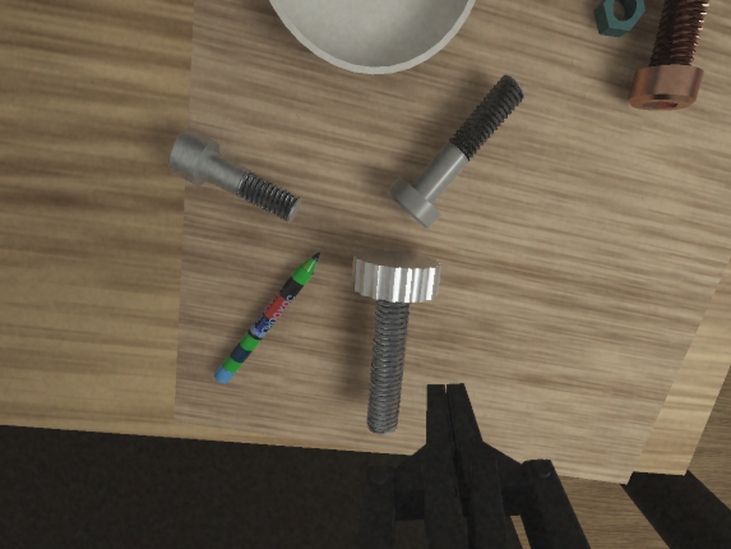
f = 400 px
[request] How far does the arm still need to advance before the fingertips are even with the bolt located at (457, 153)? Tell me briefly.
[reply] Roughly 11.6 cm ahead of the tips.
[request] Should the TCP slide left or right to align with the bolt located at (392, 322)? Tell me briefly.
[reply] Left, no doubt.
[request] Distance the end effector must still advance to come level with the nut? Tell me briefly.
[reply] About 14.8 cm, forward only.
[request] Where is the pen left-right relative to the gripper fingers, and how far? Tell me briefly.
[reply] From here, 9.3 cm to the left.
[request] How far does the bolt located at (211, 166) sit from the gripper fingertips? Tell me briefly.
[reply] It's 16.4 cm.
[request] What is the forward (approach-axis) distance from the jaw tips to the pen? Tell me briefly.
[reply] 9.9 cm forward.
